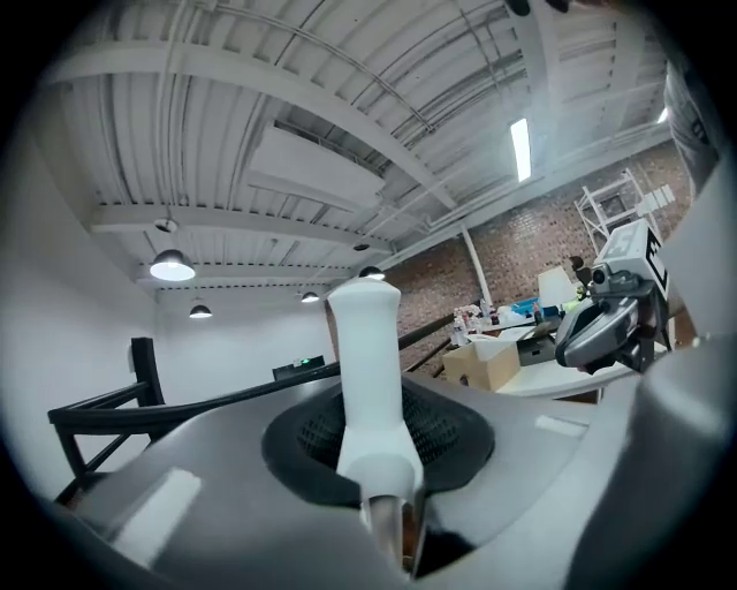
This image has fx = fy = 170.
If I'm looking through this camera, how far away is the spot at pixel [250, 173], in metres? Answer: 1.298
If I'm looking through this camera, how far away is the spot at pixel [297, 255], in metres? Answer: 3.888
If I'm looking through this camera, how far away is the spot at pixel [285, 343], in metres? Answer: 5.208
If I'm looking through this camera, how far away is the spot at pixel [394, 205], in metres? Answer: 2.682
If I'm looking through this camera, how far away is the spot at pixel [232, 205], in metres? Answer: 1.869
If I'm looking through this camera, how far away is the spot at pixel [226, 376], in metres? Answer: 3.676
